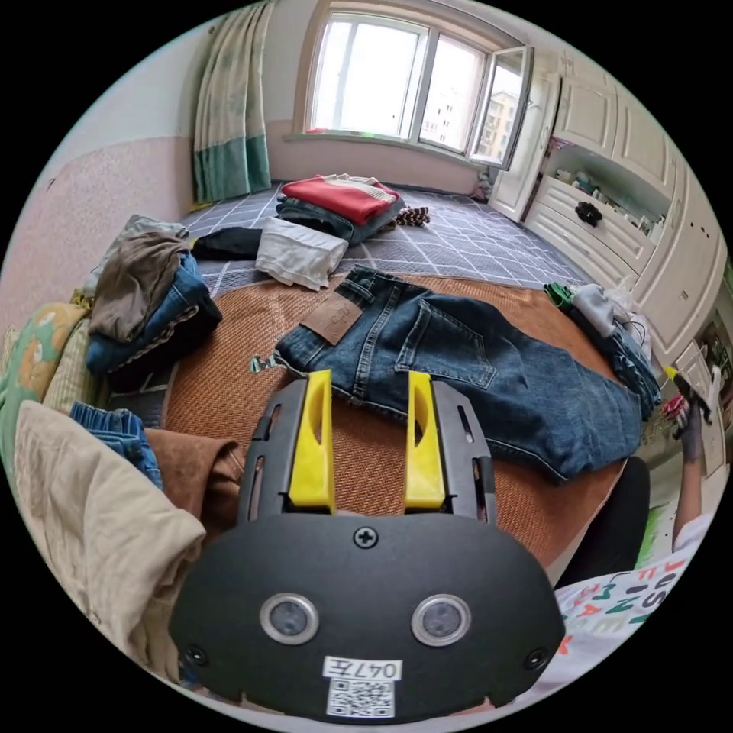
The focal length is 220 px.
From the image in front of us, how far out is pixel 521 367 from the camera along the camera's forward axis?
476 mm

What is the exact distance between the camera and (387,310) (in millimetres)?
500

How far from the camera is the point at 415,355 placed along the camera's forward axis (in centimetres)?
42.9

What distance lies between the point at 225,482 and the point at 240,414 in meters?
0.14

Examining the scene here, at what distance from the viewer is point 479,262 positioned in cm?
96.3

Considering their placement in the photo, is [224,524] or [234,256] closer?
[224,524]

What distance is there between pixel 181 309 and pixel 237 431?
0.900 ft

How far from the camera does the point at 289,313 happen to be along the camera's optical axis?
526 millimetres

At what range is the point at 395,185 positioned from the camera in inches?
75.74

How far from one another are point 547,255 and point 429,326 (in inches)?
84.29

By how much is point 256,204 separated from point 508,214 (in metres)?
2.66

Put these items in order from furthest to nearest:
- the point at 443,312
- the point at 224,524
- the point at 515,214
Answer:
the point at 515,214 → the point at 443,312 → the point at 224,524

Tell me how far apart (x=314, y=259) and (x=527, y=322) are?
2.650ft

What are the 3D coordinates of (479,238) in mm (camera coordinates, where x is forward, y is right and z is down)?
(1237, 784, -952)

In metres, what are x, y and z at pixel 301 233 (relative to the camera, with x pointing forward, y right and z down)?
(0.643, -0.236, -0.489)

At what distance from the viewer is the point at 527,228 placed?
1699 millimetres

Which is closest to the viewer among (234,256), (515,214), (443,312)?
(443,312)

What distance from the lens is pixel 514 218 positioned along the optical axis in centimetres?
176.1

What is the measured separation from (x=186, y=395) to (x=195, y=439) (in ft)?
0.54

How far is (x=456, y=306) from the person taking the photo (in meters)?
0.49

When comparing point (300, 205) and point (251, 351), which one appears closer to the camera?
point (251, 351)

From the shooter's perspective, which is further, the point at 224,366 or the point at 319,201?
the point at 319,201

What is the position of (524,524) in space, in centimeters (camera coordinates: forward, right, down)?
(28.1, 29.6, 28.7)
